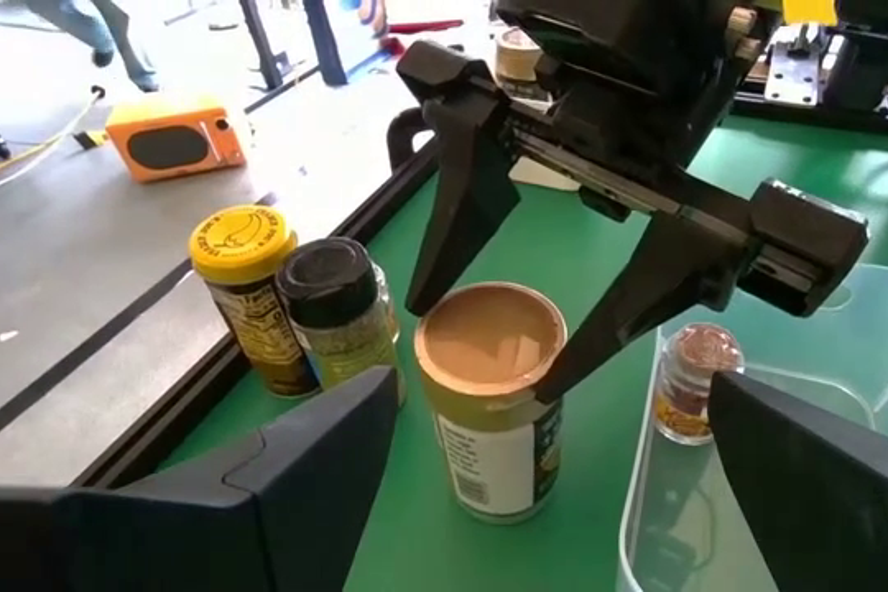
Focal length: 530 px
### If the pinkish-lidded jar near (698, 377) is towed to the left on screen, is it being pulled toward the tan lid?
yes

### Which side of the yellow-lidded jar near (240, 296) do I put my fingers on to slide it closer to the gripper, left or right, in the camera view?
left

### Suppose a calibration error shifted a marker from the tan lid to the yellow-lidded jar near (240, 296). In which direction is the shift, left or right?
left

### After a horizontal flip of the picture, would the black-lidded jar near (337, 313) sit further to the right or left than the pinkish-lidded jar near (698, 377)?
right

